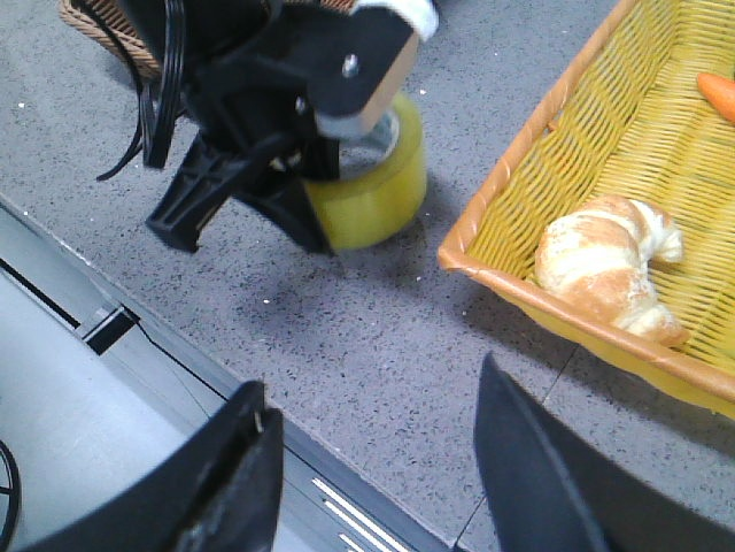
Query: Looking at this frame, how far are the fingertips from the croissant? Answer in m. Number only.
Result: 0.221
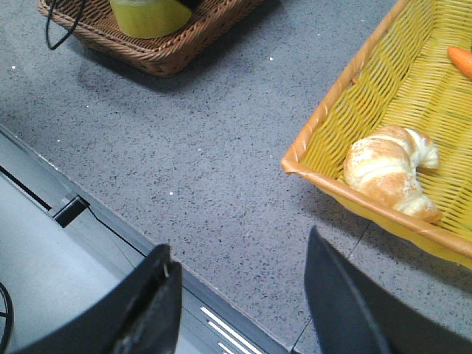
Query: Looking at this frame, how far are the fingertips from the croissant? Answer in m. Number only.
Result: 0.220
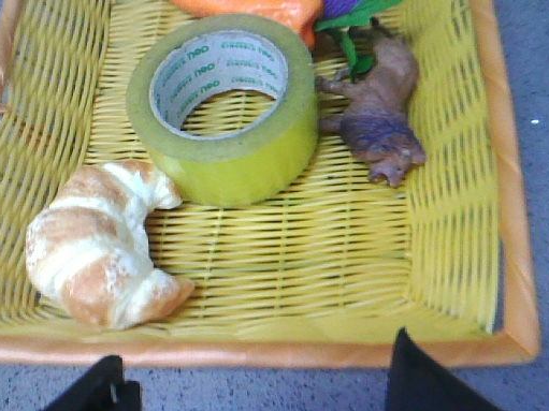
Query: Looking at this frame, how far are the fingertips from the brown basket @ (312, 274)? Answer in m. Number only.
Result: 0.191
